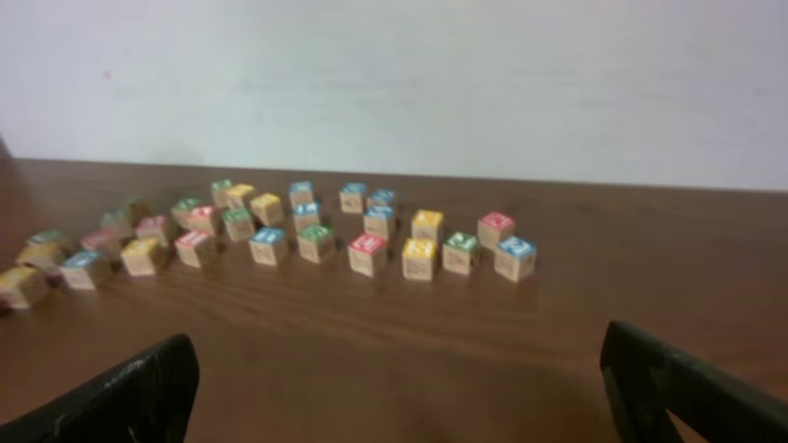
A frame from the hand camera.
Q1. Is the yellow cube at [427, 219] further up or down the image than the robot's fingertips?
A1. The yellow cube at [427, 219] is further up in the image.

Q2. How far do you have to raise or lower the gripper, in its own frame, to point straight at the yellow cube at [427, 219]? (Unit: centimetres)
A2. Move the gripper 11.9 centimetres down.

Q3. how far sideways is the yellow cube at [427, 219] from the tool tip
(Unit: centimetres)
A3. Roughly 4.1 centimetres to the right.

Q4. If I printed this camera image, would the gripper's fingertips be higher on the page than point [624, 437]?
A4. Yes.

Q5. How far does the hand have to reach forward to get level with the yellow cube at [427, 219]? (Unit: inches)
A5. Still 13.6 inches.

